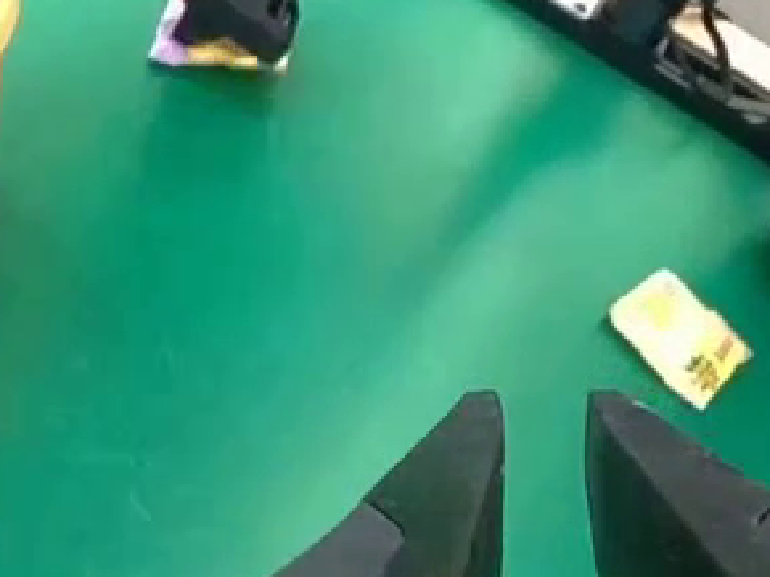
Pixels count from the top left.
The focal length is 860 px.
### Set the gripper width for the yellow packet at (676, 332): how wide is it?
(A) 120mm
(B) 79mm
(B)

